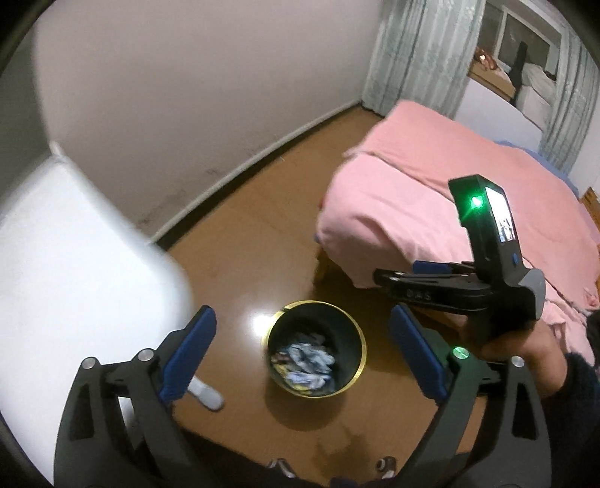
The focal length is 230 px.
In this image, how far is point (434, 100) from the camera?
6.071 ft

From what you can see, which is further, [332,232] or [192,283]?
[192,283]

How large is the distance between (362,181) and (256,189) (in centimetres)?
70.7

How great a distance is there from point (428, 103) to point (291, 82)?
181.9cm

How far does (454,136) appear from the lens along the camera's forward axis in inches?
44.07

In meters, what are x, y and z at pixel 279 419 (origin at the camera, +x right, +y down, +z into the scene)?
(-0.065, 0.530, 0.547)

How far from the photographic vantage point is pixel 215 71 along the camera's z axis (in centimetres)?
61.5

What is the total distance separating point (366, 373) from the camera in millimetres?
673

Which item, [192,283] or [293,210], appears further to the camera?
[293,210]

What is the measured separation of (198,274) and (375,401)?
78.6 cm

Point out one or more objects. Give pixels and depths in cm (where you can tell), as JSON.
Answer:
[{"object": "dark baseboard", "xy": [228, 187], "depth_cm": 106.0}, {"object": "pink cover", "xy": [450, 203]}, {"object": "white table", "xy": [68, 255]}]

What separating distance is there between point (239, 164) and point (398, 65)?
219.4 centimetres

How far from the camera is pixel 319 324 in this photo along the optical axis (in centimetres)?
62.5

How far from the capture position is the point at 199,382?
0.56 m

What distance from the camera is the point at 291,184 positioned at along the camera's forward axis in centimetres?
122.1

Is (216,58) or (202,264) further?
(202,264)

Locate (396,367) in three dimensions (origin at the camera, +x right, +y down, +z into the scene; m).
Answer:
(0.343, 0.443, 0.691)

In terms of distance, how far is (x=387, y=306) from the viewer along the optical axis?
0.84 m
